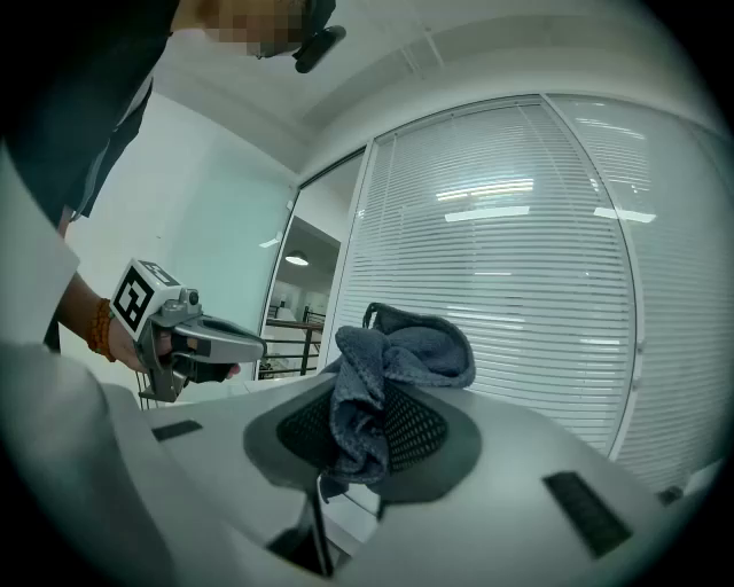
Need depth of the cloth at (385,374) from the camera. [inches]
3.6 in
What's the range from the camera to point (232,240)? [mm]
1084 mm
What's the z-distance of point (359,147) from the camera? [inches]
40.7 in
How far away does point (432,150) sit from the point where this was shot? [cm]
71.7 cm
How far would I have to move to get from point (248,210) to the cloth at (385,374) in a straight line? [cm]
161.6 cm
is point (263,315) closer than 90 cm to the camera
No
